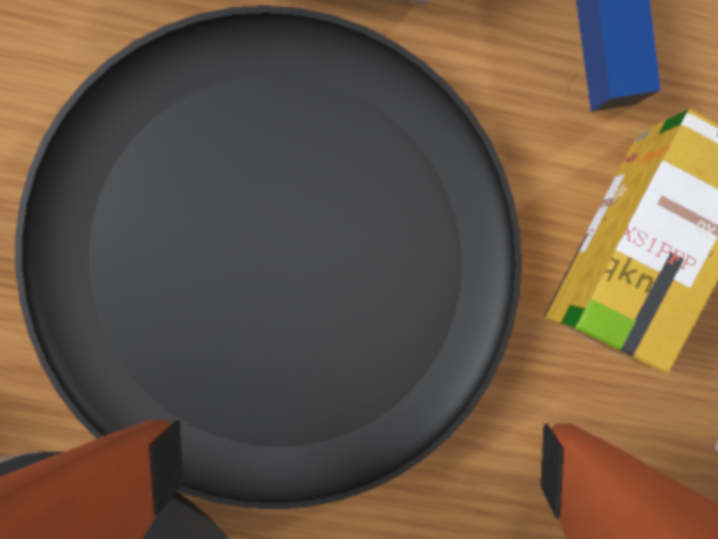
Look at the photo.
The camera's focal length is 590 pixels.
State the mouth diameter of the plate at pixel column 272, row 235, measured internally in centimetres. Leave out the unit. 14
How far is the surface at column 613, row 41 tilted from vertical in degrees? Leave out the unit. 89
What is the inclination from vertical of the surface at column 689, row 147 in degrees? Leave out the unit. 90
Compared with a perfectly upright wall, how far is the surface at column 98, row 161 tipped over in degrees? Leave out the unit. 73
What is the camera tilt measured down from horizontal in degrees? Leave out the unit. 88
